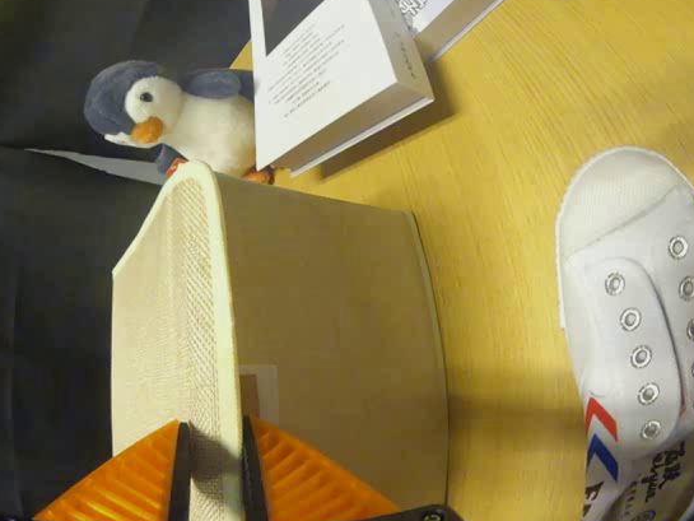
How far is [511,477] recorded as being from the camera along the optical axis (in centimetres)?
21.5

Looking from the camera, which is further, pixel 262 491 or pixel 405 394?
pixel 405 394

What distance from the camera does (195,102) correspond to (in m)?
0.371

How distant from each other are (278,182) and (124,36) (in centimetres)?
46.6

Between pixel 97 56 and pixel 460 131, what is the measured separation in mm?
706

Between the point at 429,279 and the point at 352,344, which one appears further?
the point at 429,279

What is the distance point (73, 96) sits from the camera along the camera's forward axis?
0.686m

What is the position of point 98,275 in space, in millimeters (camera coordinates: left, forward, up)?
(588, 874, -46)

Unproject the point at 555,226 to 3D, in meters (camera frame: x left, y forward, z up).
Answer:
(-0.125, 0.224, 0.021)

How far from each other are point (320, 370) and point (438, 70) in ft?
0.864

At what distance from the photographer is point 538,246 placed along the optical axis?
0.235 metres

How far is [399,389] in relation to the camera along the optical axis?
0.752 ft

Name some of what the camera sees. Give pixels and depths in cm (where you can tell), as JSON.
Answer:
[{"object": "wooden bench", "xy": [605, 108]}, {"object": "brown storage box", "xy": [336, 338], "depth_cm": 20.4}, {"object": "small plush penguin", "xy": [178, 115], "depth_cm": 37.0}, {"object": "shoe", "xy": [653, 317]}]

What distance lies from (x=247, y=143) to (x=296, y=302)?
0.290 m

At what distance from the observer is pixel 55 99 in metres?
0.682

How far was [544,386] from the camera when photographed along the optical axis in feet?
0.712

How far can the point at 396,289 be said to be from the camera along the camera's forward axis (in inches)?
10.06

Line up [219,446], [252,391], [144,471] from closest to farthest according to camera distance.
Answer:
1. [144,471]
2. [219,446]
3. [252,391]
